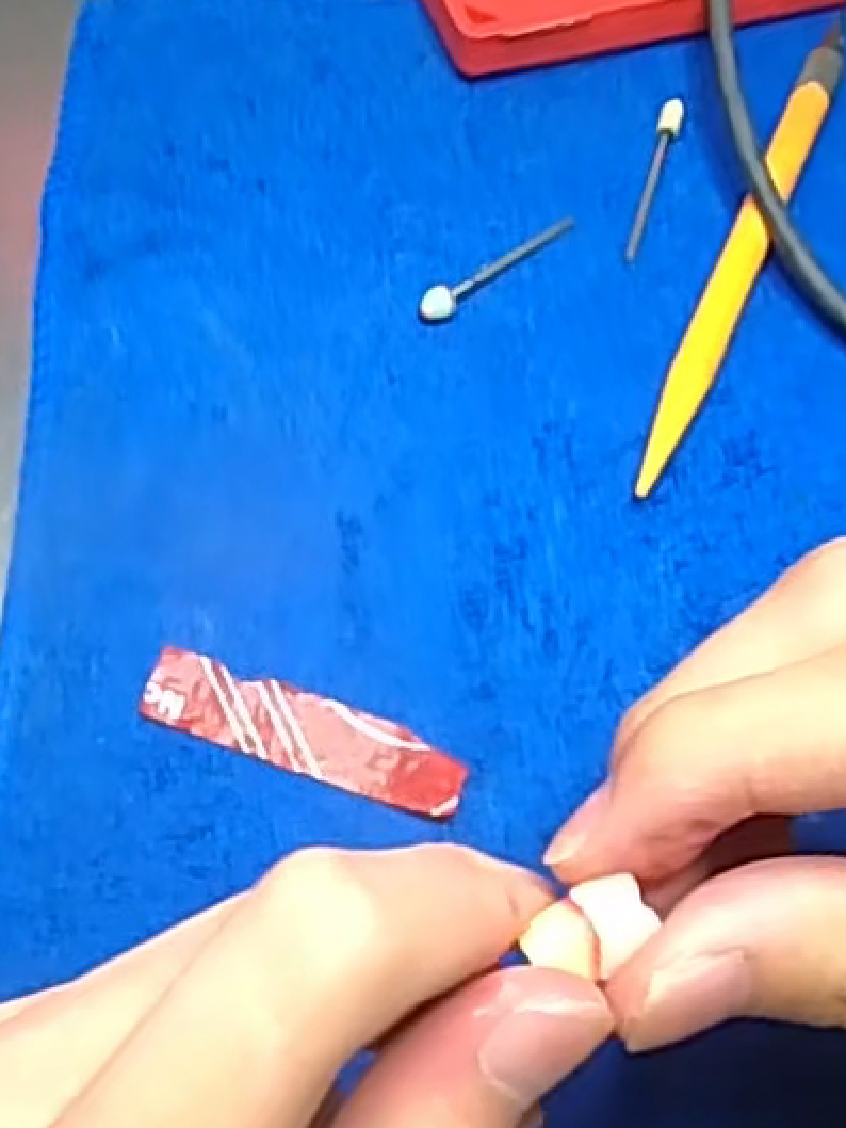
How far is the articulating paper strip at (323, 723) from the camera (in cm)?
24.0
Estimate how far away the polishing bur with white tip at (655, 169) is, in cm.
29.7
